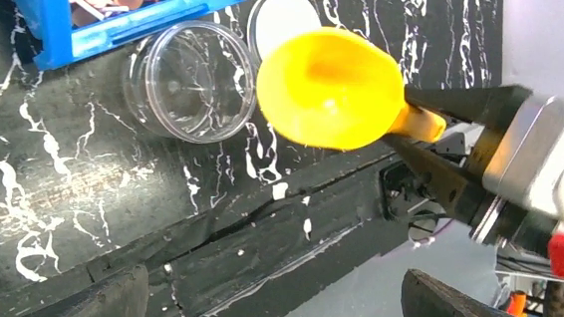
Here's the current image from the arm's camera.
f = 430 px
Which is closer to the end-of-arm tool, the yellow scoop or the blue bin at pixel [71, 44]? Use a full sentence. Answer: Comparing distances from the fingertips to the yellow scoop and to the blue bin, the shorter one belongs to the yellow scoop.
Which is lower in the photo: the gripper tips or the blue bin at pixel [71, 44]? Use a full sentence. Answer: The gripper tips are lower in the photo.
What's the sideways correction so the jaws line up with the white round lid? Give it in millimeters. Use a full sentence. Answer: To be in line with the white round lid, the fingertips should slide 8 mm to the right.
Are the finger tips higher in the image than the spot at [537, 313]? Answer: Yes.
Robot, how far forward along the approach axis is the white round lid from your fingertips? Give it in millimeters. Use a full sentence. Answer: Counting only the direction the gripper points, the white round lid is ahead of the jaw tips by 314 mm.
